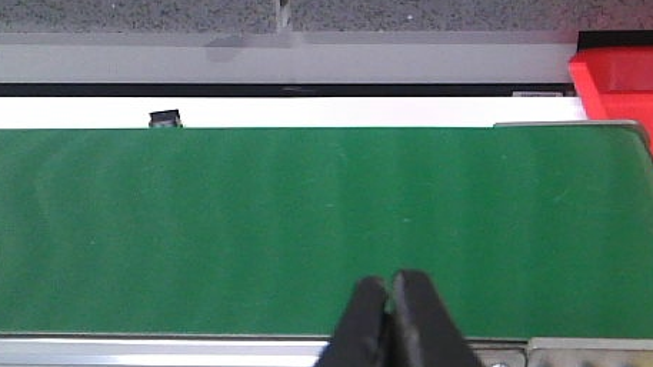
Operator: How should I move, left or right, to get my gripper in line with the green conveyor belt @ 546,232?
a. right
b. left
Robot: a
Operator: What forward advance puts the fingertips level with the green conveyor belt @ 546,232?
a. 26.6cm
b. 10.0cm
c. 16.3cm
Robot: c
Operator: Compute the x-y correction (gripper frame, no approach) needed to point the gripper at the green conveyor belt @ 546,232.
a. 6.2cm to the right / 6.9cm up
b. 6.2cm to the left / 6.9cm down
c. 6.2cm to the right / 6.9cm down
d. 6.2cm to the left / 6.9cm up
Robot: c
